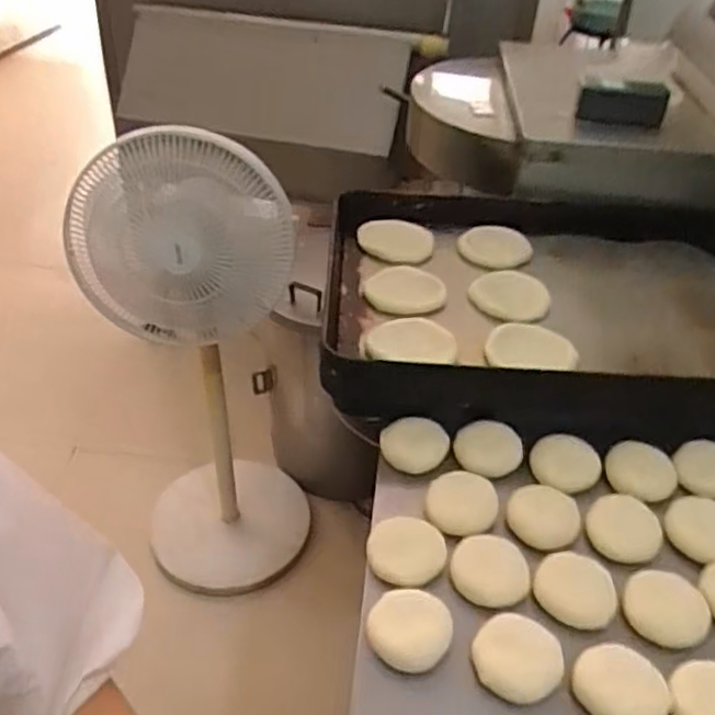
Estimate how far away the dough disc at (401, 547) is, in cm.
63.8
